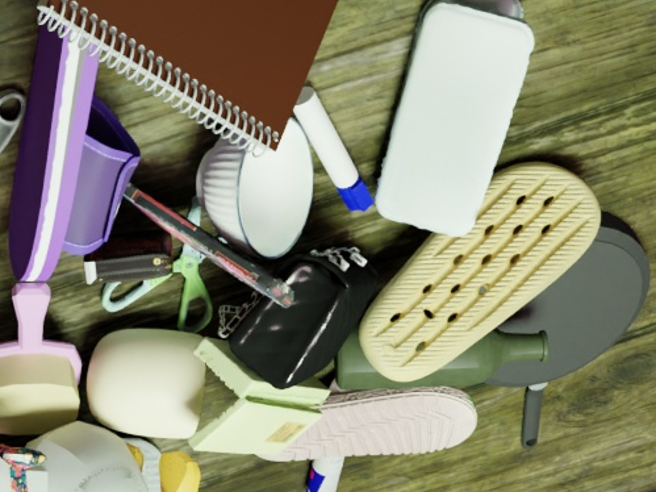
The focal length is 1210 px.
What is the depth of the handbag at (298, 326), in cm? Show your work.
Edges: (359, 249), (253, 374)
Real span across the view ≈ 14.5 cm
Span in pixels = √((359 - 253)² + (374 - 249)²) = 164 px
Depth = focal length · real span / span in pixels = 1210 · 14.5 / 164 = 107.0 cm
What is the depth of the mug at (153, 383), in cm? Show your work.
Edges: (86, 383), (204, 383)
Real span across the view ≈ 10.9 cm
Span in pixels = 204 - 86 = 118 px
Depth = focal length · real span / span in pixels = 1210 · 10.9 / 118 = 111.8 cm
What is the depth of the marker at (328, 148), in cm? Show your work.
Edges: (300, 93), (365, 212)
Real span across the view ≈ 11.6 cm
Span in pixels = √((365 - 300)² + (212 - 93)²) = 136 px
Depth = focal length · real span / span in pixels = 1210 · 11.6 / 136 = 103.2 cm
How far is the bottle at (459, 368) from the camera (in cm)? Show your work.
Edges: (336, 363), (546, 357)
Real span across the view ≈ 20.6 cm
Span in pixels = √((546 - 336)² + (363 - 357)²) = 210 px
Depth = focal length · real span / span in pixels = 1210 · 20.6 / 210 = 118.7 cm
